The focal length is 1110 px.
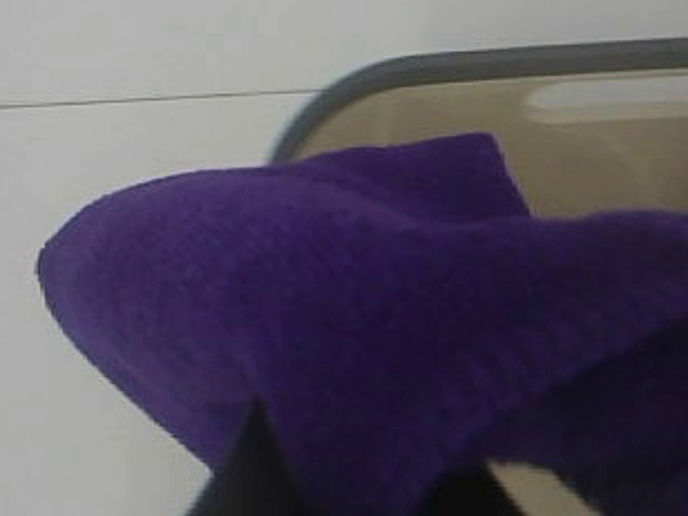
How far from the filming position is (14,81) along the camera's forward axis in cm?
55.3

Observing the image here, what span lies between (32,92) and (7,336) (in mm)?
123

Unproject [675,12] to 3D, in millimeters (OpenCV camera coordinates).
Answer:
(167, -124, 558)

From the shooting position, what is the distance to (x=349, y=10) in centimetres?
56.1

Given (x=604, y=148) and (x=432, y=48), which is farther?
(x=432, y=48)

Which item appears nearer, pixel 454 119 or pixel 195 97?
pixel 454 119

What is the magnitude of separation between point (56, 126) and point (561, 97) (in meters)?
0.291

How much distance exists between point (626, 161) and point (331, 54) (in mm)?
211

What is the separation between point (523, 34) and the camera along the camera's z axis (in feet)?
1.823

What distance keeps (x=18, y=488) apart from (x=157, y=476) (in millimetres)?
60

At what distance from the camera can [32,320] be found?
519 millimetres

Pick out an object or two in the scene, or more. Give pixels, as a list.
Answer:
- purple folded towel (510,325)

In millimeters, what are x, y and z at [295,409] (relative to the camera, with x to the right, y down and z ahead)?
(-4, 14, 105)

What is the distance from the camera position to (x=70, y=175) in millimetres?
539

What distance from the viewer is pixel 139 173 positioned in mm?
538

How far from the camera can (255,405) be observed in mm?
111

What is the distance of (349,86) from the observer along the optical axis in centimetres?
33.3

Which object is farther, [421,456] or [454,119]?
[454,119]
